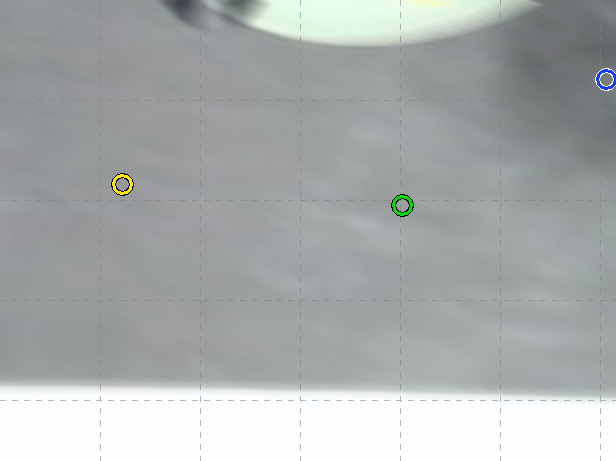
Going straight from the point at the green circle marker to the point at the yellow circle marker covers 6.6 in.
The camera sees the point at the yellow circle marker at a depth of 20.8 in.
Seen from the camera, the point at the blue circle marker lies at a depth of 19.5 in.
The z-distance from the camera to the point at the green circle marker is 22.9 in.
